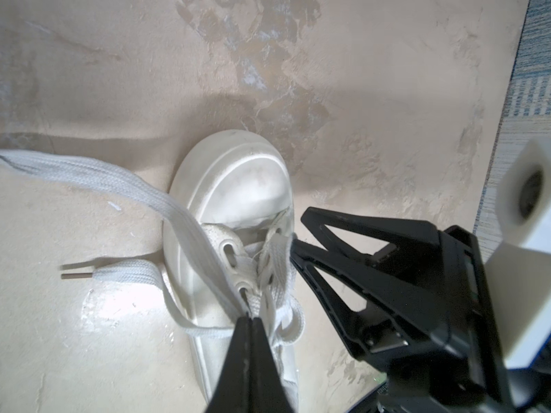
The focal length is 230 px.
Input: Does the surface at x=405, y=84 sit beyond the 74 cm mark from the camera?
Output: No
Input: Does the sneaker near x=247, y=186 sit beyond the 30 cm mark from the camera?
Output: No
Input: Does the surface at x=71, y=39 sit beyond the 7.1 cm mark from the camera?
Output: Yes
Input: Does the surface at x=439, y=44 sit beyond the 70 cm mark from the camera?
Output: No
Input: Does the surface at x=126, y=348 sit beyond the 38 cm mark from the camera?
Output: No
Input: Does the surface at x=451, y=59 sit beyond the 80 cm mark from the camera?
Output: No
